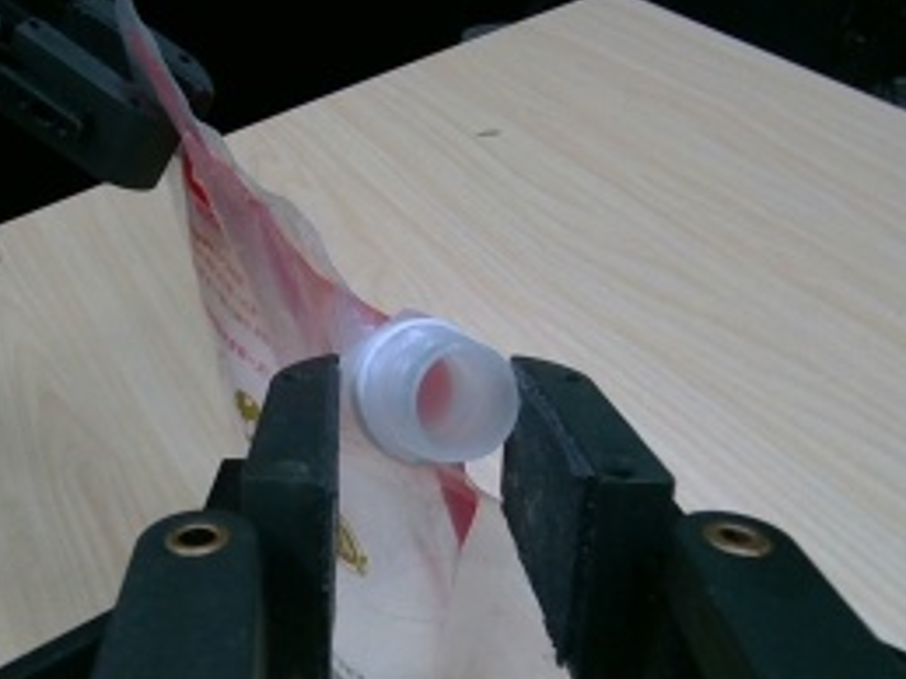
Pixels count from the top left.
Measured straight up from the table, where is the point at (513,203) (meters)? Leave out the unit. 0.000
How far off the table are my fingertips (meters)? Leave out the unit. 0.184
